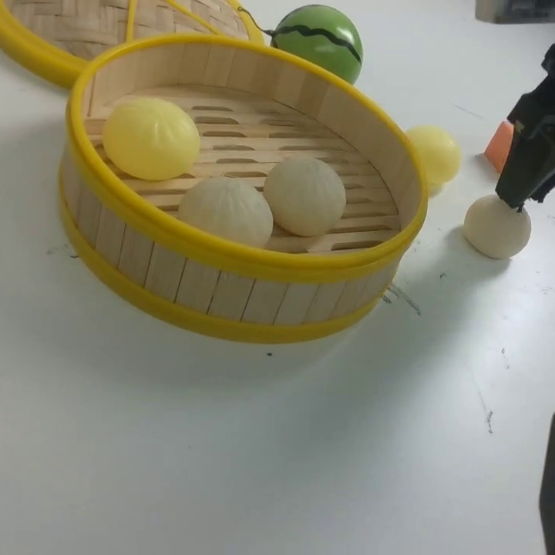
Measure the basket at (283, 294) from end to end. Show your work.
Physical size ≈ 19.4 cm
Endpoints: (68, 143), (412, 239)
Size in the image = sqrt((412 - 68)^2 + (239 - 143)^2) = 357 px
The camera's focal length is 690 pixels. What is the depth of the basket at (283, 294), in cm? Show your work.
Distance from the camera = focal length * physical size / size in the image = 690 * 19.4 / 357 = 37.5 cm
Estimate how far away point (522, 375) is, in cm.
45.6
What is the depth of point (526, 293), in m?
0.519
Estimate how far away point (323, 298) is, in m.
0.386
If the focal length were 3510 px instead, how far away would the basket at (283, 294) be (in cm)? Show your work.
Distance from the camera = focal length * physical size / size in the image = 3510 * 19.4 / 357 = 190.7 cm
